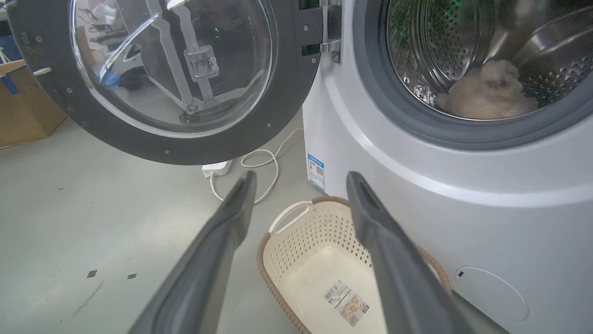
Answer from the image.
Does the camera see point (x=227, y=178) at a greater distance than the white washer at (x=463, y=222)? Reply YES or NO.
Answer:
YES.
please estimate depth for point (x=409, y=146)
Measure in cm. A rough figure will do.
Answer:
About 41 centimeters.
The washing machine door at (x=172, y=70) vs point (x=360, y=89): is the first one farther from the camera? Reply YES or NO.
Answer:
NO.
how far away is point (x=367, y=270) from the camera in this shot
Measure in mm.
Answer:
About 520 millimeters.
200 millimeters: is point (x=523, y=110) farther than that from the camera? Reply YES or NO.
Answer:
YES.
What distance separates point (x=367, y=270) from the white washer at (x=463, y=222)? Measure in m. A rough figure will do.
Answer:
About 0.24 meters.
